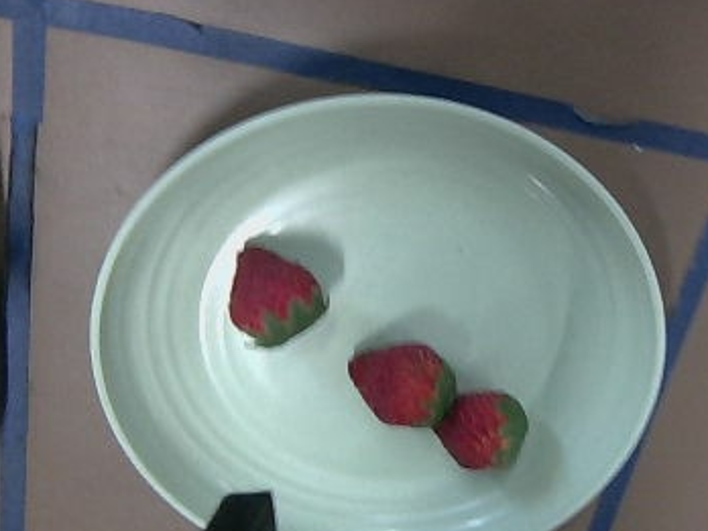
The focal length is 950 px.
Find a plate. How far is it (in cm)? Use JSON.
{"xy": [450, 232], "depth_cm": 33.3}
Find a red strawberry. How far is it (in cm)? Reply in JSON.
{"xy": [405, 385], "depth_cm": 33.4}
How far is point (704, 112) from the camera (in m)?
0.32
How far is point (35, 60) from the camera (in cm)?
30.2
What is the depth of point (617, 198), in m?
0.34
